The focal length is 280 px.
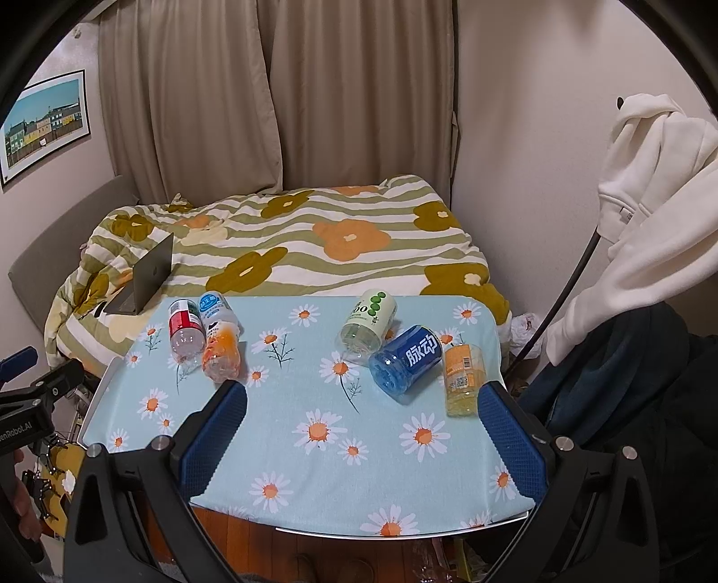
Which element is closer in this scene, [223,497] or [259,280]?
[223,497]

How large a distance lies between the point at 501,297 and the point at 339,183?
1.24m

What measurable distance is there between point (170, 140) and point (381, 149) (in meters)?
1.34

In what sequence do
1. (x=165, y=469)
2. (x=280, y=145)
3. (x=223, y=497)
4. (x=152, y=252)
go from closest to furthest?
(x=165, y=469)
(x=223, y=497)
(x=152, y=252)
(x=280, y=145)

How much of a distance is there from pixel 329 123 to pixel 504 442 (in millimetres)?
1606

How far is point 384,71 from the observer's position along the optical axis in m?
1.09

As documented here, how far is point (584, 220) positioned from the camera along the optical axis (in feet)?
1.63

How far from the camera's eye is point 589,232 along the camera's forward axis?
1.591 ft

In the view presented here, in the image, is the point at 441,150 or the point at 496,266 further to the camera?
the point at 441,150

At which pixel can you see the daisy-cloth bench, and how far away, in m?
(314, 476), 0.284 m

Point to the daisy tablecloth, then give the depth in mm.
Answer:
[314, 453], 306 mm

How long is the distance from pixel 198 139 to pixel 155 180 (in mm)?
442

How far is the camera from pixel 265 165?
1.33 metres

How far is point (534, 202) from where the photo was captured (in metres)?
0.71

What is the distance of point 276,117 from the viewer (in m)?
1.19

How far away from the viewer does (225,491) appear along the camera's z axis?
0.26 metres

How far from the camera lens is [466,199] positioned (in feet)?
4.22

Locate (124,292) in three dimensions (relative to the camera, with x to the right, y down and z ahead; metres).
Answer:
(-0.985, -0.055, 0.845)

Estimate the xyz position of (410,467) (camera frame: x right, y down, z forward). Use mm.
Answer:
(61, 196, 289)
